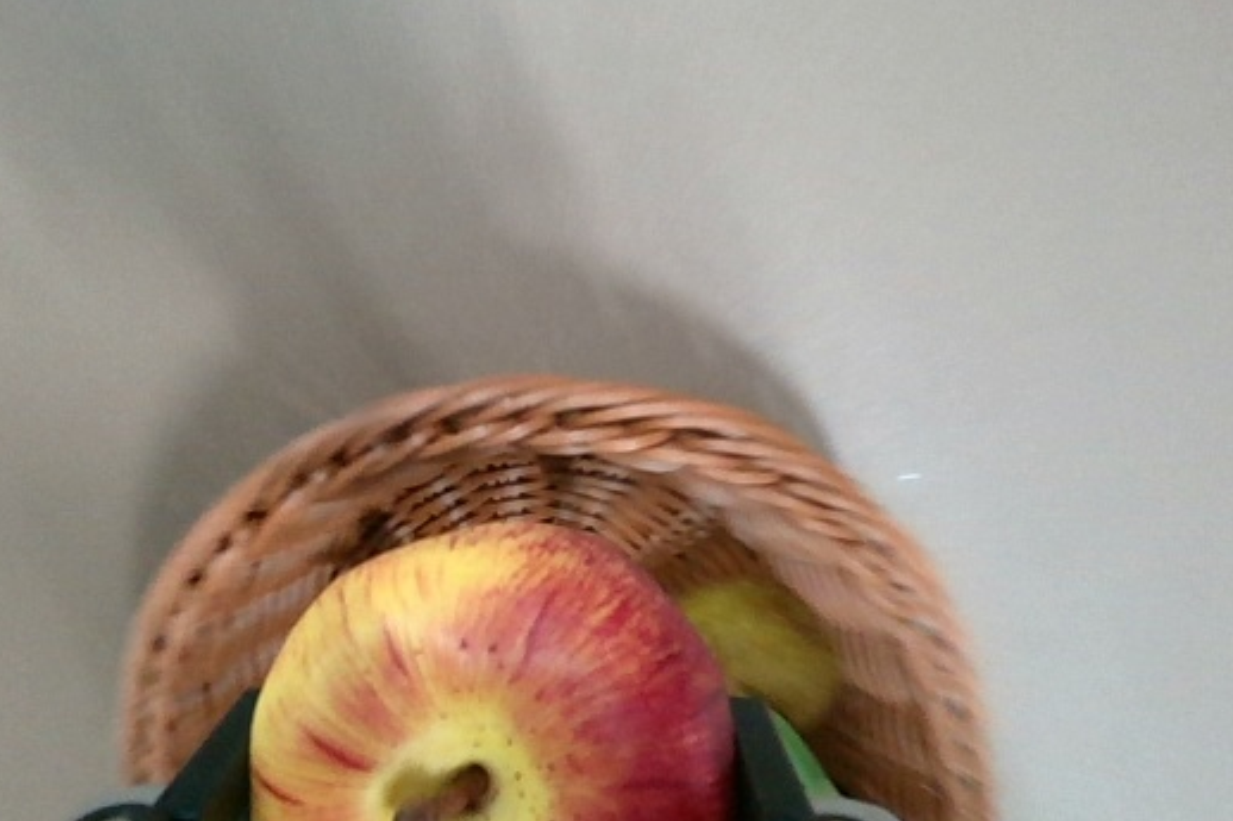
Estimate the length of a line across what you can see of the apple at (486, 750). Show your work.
True size: about 6.5 cm
Endpoints: (251, 750), (734, 750)
Apparent size = 734 - 251 = 483 px
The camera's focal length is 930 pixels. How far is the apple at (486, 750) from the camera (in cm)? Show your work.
Distance from the camera = focal length * true size / apparent size = 930 * 6.5 / 483 = 12.5 cm
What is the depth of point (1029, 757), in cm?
32.6
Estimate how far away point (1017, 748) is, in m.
0.324
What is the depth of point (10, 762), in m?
0.322
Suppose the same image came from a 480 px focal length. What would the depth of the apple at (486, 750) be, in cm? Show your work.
Distance from the camera = focal length * true size / apparent size = 480 * 6.5 / 483 = 6.5 cm
